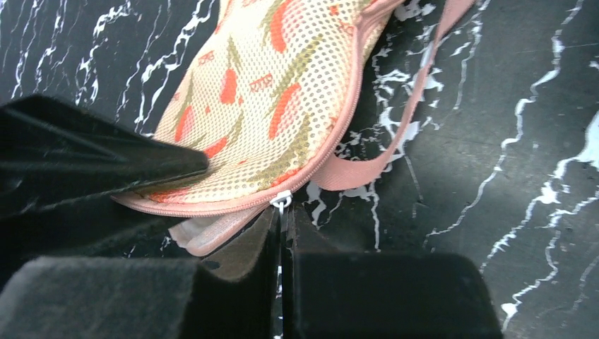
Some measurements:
Query: Now determine: the point at (145, 202) or the point at (117, 87), which is farther from the camera? Format: JSON
Result: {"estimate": "point at (117, 87)"}
Query: camera to the point at (183, 68) distance pls
[centimeters] Format: JSON
Result: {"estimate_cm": 29}
Query: How far apart, point to point, are the point at (183, 68) and the point at (145, 202), in centimeters? Format: JSON
Result: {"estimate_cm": 19}
Query: is the point at (564, 76) nearer to camera compared to the point at (47, 71)
Format: JSON
Result: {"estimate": true}
Query: Under 7 cm from the camera, the point at (546, 243)? Format: JSON
Result: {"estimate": false}
Query: Is the point at (470, 59) nearer than 30 cm to the camera or not? Format: JSON
Result: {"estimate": true}
Query: How far are the point at (470, 59) and the point at (546, 243) from each other, in centimeters? Format: JSON
Result: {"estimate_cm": 12}
